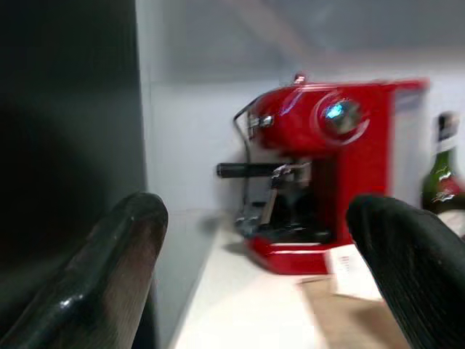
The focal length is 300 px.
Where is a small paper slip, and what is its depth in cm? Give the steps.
Location: (349, 272)
Edge pixels: (336, 248), (359, 298)
Size in the image = √((359 - 336)² + (298 - 248)²) = 55 px
Actual size ≈ 7.5 cm
Distance = focal length · actual size / size in the image = 300 · 7.5 / 55 = 40.9 cm
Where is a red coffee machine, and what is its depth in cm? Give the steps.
Location: (331, 130)
Edge pixels: (273, 270), (336, 84)
Size in the image = √((336 - 273)² + (270 - 84)²) = 196 px
Actual size ≈ 27.6 cm
Distance = focal length · actual size / size in the image = 300 · 27.6 / 196 = 42.2 cm
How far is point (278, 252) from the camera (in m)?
0.433
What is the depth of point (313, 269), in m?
0.425
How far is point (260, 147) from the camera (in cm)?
48.4
